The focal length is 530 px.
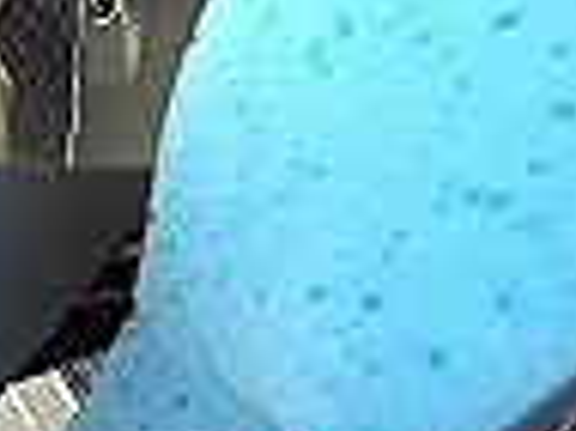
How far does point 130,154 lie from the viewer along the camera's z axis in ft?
1.83

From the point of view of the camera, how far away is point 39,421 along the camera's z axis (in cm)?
101.9

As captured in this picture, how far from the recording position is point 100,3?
0.59 meters

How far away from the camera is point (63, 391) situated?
1.08 metres

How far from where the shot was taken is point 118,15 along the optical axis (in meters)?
0.58

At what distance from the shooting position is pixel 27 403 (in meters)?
1.01

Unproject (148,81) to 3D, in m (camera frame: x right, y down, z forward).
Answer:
(-0.149, -0.142, 0.559)

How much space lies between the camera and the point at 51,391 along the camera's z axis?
3.480ft

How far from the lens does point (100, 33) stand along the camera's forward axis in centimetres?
59.3

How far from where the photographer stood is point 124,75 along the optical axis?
574 mm

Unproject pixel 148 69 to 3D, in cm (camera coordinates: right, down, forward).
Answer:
(-15.0, -15.6, 56.0)
